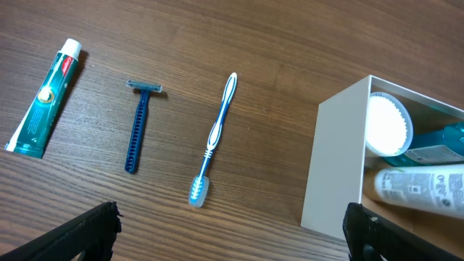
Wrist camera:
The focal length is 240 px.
<question>Suppose a haze effect is added that grows stronger toward the bottom of the picture; which of the white cap at (x=71, y=47) or the teal toothpaste tube looks hazier?</question>
<answer>the teal toothpaste tube</answer>
<question>Sweeping a ruler's edge top-to-bottom across the picture, which object does it meet first, the white cap at (x=71, y=47) or the teal toothpaste tube?</question>
<answer>the white cap</answer>
<question>If the robot turned its wrist camera as little as possible so that the teal toothpaste tube ended up dead centre, would it turn left or right?</question>
<answer>left</answer>
